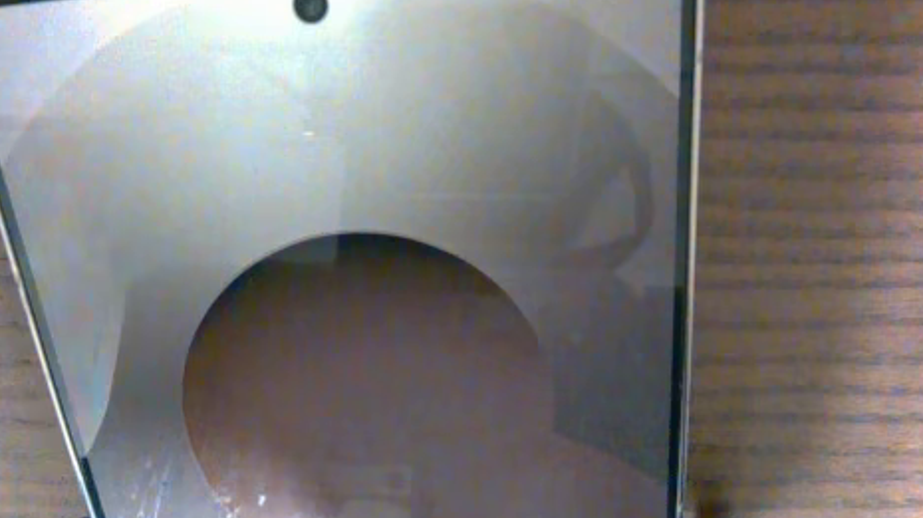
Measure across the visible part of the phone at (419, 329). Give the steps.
True size ≈ 8.1 cm
Endpoints: (32, 329), (687, 329)
Size in pixels = 687 − 32 = 655 px
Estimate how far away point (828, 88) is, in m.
0.076
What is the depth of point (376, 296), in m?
0.077
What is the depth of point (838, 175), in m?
0.079
